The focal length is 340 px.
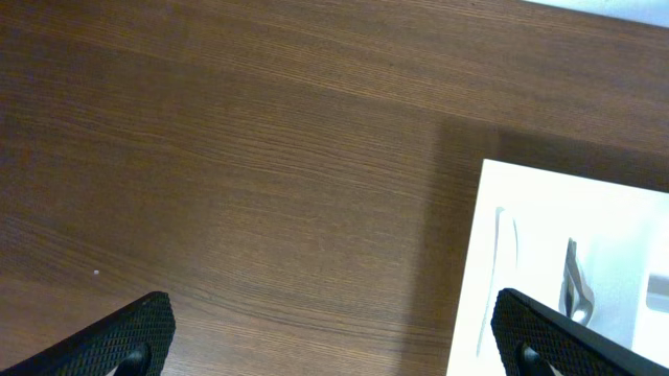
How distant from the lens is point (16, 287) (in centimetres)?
37.6

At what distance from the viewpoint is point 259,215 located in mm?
380

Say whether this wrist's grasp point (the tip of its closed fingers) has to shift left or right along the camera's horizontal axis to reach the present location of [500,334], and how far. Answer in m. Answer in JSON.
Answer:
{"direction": "right", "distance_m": 0.046}

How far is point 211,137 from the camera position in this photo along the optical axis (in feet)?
1.261

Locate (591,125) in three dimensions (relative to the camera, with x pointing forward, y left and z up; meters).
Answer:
(0.386, -0.293, 0.072)

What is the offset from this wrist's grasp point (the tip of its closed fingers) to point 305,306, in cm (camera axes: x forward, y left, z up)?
(28.1, 3.3, -9.7)

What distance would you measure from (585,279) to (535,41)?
0.278 m

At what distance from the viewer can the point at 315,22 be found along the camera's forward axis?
0.391 m

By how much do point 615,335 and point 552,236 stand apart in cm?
11.3

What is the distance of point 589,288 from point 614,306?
1.09 inches

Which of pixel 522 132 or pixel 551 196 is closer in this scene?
pixel 551 196

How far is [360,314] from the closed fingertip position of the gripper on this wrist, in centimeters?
30.1

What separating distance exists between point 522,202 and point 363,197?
0.177 m

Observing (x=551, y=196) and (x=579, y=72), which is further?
(x=579, y=72)

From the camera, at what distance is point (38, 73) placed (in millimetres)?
387

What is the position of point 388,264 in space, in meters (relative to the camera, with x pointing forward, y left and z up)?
(0.378, -0.058, -0.085)

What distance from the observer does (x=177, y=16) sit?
0.391 m

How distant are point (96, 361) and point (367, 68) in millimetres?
375

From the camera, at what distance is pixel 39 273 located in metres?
0.376

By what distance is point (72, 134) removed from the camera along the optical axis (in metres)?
0.384

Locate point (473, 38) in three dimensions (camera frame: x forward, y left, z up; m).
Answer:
(0.391, -0.158, 0.175)

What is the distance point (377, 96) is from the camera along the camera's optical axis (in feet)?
1.271

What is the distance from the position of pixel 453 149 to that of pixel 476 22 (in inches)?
6.02

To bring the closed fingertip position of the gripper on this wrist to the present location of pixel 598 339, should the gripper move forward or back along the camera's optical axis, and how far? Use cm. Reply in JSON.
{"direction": "back", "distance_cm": 3.0}
